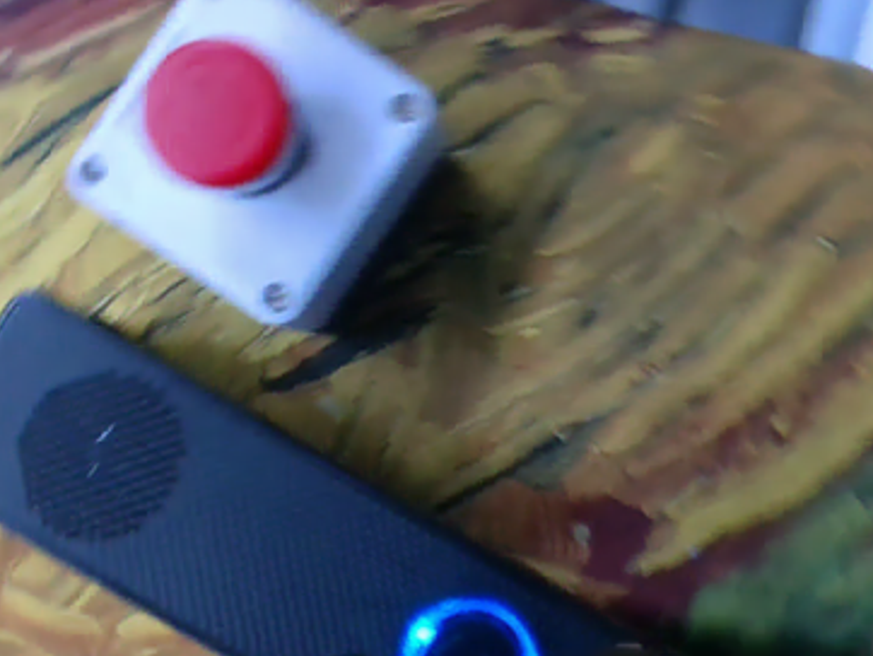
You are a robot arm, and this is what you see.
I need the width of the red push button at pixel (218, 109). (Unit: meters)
Around 0.032 m.
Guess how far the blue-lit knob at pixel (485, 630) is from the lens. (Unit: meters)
Around 0.278 m.
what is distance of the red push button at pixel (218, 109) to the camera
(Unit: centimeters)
Around 24.5 cm.
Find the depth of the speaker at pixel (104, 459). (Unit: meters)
Around 0.287 m.
